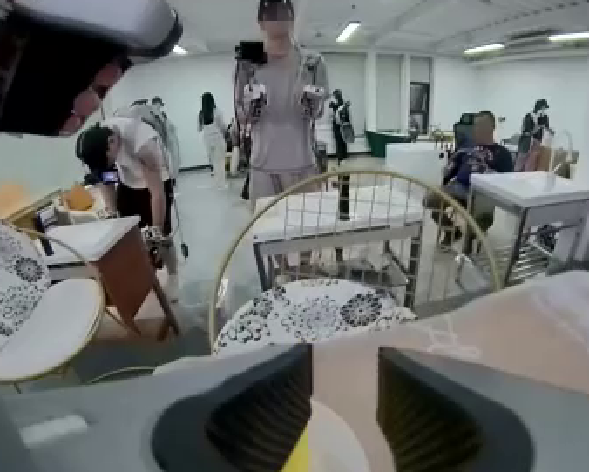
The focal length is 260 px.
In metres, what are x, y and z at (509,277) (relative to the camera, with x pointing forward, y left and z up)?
(1.160, -1.193, -0.263)

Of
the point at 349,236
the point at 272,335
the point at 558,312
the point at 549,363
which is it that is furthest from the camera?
the point at 349,236

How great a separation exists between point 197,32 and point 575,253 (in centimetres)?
564.1

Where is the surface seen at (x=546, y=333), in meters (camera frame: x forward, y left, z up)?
(0.206, -0.278, -0.120)

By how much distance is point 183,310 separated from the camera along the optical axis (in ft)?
5.966

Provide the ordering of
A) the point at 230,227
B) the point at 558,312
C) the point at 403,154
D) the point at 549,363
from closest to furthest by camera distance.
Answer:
the point at 549,363
the point at 558,312
the point at 230,227
the point at 403,154

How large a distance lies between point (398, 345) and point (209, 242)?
8.664ft

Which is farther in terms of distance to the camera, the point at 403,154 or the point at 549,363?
the point at 403,154

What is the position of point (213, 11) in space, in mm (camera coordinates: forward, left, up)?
(2956, 1284, 3102)

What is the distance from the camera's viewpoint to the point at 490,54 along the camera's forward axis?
365.6 centimetres

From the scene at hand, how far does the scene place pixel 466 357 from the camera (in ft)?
0.713

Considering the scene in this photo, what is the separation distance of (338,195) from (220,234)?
212.6 centimetres

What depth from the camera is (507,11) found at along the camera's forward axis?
7.228 feet

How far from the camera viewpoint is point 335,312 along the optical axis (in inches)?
21.04

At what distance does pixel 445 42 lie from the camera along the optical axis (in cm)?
375.3

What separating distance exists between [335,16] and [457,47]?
253.7 centimetres

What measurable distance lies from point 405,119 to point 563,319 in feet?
17.754

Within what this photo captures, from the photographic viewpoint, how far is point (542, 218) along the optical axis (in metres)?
0.970

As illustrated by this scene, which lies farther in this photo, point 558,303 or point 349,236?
point 349,236

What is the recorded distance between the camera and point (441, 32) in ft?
11.609

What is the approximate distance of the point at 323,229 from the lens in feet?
3.179

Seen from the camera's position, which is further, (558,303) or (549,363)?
(558,303)

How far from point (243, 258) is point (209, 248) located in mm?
438
